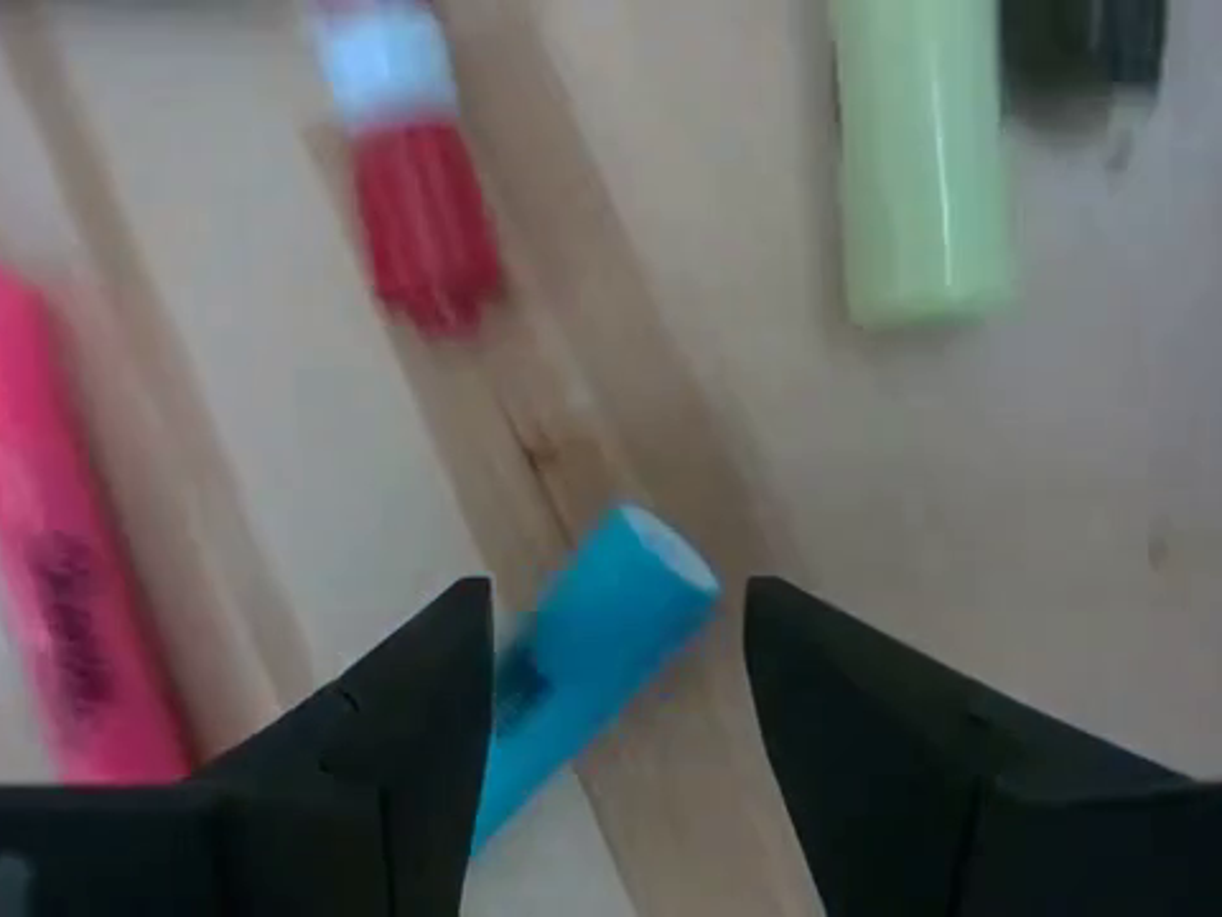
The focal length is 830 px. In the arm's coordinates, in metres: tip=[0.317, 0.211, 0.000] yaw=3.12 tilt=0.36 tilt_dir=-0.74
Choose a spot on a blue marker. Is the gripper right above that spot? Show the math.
Blue marker: pixel (576, 635)
Spot straight below the gripper: (622, 606)
Offset right in the picture ≈ -0.005 m
Offset up in the picture ≈ -0.003 m
Picture right, in the arm's axes = (cos(yaw), sin(yaw)) = (cos(3.12), sin(3.12)) = (-1.000, 0.022)
Picture up, in the arm's axes = (-sin(yaw), cos(yaw)) = (-0.022, -1.000)
Move = offset right × picture right + offset up × picture up = -0.005 × (-1.000, 0.022) + (-0.003) × (-0.022, -1.000) = (0.005, 0.003) m
Goal = tip + move = (0.317, 0.211) + (0.005, 0.003) = (0.322, 0.214) m
Length of the move = √(0.005² + 0.003²) = 0.006 m
Lined up (within 0.02 m)? 0.006 < 0.02, so yes
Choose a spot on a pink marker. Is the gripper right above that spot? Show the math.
Pink marker: pixel (16, 520)
Spot straight below the gripper: (622, 606)
Offset right in the picture ≈ -0.094 m
Offset up in the picture ≈ 0.007 m
Picture right, in the arm's axes = (cos(yaw), sin(yaw)) = (cos(3.12), sin(3.12)) = (-1.000, 0.022)
Picture up, in the arm's axes = (-sin(yaw), cos(yaw)) = (-0.022, -1.000)
Move = offset right × picture right + offset up × picture up = -0.094 × (-1.000, 0.022) + 0.007 × (-0.022, -1.000) = (0.094, -0.009) m
Goal = tip + move = (0.317, 0.211) + (0.094, -0.009) = (0.411, 0.202) m
Length of the move = √(0.094² + (-0.009)²) = 0.094 m
Lined up (within 0.02 m)? 0.094 ≥ 0.02, so no
